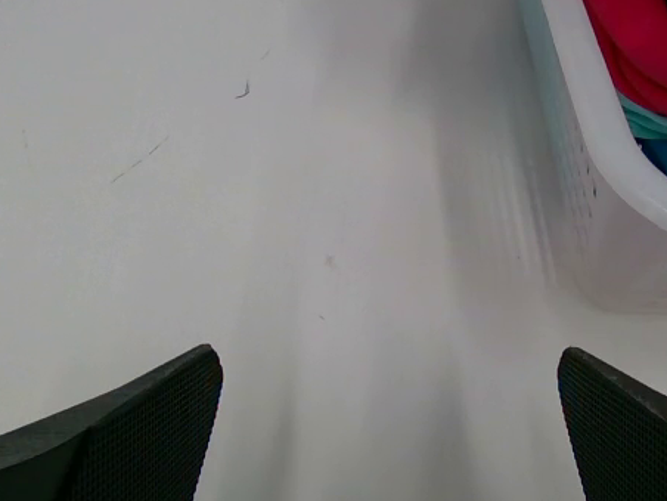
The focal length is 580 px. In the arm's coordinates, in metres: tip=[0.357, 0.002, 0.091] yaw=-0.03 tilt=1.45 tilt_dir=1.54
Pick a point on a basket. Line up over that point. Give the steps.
Basket: pixel (645, 246)
Spot straight below the gripper: (379, 458)
Offset right in the picture ≈ 0.083 m
Offset up in the picture ≈ 0.047 m
Picture right, in the arm's axes = (cos(yaw), sin(yaw)) = (cos(-0.03), sin(-0.03)) = (1.000, -0.030)
Picture up, in the arm's axes = (-sin(yaw), cos(yaw)) = (0.030, 1.000)
Move = offset right × picture right + offset up × picture up = 0.083 × (1.000, -0.030) + 0.047 × (0.030, 1.000) = (0.084, 0.045) m
Target = tip + move = (0.357, 0.002) + (0.084, 0.045) = (0.441, 0.047) m
Length of the move = √(0.084² + 0.045²) = 0.095 m
Lined up to begin with (within 0.02 m)? 0.095 ≥ 0.02, so no
